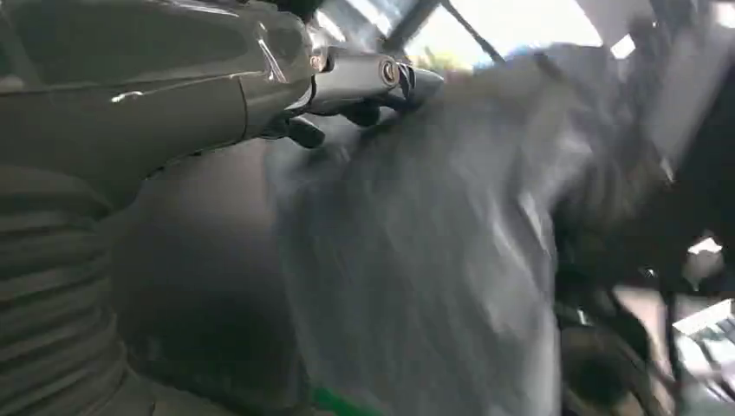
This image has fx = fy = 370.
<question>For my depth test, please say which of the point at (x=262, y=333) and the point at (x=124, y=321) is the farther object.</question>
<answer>The point at (x=262, y=333).</answer>
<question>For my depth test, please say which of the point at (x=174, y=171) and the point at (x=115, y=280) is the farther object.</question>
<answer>The point at (x=174, y=171).</answer>
